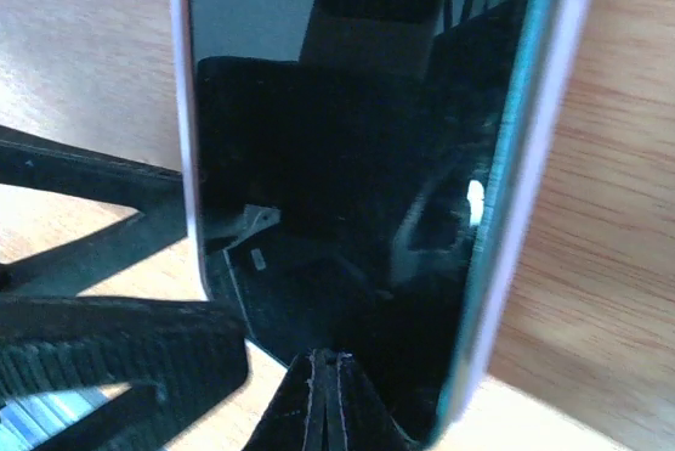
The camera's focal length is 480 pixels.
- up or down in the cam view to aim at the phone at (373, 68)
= up
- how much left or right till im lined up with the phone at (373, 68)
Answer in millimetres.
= 7 right
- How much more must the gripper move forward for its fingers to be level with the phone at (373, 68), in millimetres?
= 7
